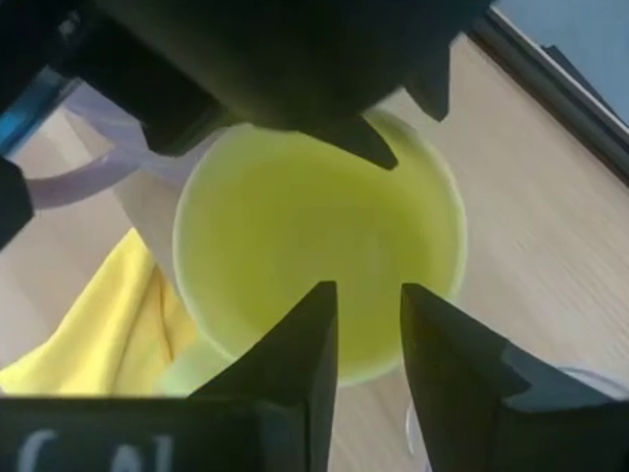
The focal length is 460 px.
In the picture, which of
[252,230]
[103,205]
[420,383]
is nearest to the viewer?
[420,383]

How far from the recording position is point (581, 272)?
0.206 m

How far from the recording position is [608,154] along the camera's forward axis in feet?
1.131

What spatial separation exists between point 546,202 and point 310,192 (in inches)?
4.92

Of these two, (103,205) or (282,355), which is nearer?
(282,355)

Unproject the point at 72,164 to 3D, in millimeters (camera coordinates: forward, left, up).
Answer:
(403, 211, 63)

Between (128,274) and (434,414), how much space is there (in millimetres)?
314

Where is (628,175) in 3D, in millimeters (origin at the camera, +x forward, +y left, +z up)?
(342, -244, 47)

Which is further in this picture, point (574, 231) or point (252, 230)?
point (574, 231)

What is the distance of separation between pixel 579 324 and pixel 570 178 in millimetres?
69

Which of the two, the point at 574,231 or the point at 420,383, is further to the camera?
the point at 574,231

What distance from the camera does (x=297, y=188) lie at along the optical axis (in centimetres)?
15.8

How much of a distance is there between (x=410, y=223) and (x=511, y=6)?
1.430 meters

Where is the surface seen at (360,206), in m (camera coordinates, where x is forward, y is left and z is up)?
(0.155, -0.016, 0.010)

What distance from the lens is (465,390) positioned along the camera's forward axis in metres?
0.067

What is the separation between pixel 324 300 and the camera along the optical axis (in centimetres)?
9.2

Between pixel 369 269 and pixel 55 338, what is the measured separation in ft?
0.960

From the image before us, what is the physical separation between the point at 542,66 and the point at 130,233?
35.0 centimetres

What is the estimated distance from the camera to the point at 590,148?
13.85 inches

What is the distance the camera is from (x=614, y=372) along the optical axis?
0.198m

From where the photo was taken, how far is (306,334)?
76 millimetres

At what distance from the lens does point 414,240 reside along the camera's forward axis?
0.482 feet

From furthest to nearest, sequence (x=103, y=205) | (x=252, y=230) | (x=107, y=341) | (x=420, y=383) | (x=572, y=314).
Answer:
(x=103, y=205)
(x=107, y=341)
(x=572, y=314)
(x=252, y=230)
(x=420, y=383)
